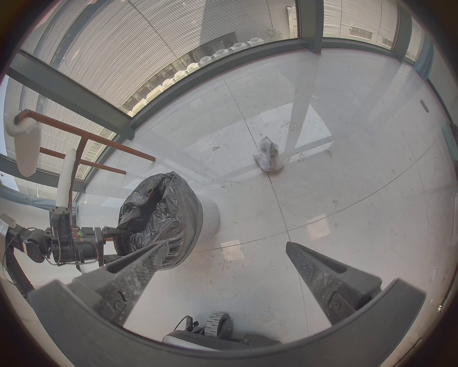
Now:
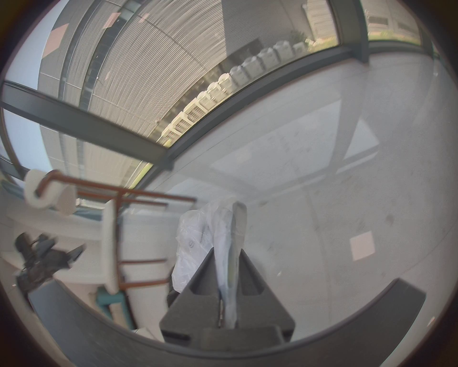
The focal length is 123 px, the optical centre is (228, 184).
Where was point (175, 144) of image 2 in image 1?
[137, 114]
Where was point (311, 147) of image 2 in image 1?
[255, 107]
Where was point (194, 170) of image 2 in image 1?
[156, 135]
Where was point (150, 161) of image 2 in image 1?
[114, 128]
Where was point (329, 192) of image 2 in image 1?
[269, 137]
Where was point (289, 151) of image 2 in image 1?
[238, 111]
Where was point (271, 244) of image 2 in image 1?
[223, 184]
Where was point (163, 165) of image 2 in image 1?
[125, 135]
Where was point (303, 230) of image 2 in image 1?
[249, 168]
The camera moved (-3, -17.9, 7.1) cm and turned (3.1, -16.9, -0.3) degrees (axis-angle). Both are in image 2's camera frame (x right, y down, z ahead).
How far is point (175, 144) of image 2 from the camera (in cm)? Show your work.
Same point in image 1: (137, 114)
Lens distortion: too large to triangulate
Estimated depth ≈ 82.4 cm
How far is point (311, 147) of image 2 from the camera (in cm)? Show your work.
Same point in image 1: (255, 107)
Lens distortion: too large to triangulate
Estimated depth ≈ 37.1 cm
